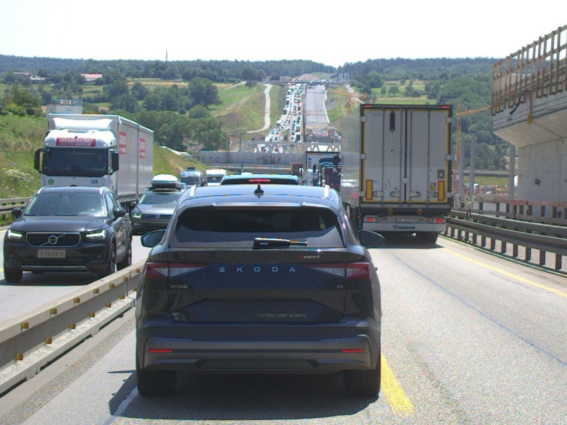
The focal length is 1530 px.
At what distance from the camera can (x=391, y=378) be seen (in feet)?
42.1

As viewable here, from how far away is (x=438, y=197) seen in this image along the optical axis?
42.8 metres

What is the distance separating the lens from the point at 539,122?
53.7m

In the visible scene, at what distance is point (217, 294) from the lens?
1035 centimetres

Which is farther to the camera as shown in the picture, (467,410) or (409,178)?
(409,178)

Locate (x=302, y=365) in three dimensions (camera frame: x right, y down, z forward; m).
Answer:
(0.13, 1.02, 10.31)

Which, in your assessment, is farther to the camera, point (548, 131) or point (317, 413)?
point (548, 131)

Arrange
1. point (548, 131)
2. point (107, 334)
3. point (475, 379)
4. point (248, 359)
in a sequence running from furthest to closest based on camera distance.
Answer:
point (548, 131), point (107, 334), point (475, 379), point (248, 359)

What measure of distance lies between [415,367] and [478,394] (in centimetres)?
184

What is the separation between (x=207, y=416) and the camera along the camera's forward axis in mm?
10623

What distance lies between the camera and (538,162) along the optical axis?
61128 mm

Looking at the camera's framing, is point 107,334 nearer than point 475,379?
No

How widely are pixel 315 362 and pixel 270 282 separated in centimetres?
62

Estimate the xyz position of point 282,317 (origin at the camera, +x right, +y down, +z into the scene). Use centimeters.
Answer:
(-1, 71, 1046)

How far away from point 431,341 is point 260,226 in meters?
6.07

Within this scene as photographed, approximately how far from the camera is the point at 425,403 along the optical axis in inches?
447

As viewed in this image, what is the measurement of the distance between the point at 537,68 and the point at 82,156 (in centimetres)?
1671

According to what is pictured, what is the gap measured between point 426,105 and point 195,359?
32945mm

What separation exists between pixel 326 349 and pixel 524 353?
5.12 meters

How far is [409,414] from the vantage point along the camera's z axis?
10681 mm

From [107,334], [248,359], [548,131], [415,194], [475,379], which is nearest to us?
[248,359]

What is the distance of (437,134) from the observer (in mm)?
42766

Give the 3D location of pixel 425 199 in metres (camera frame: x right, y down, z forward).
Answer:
(3.98, -0.37, 42.87)
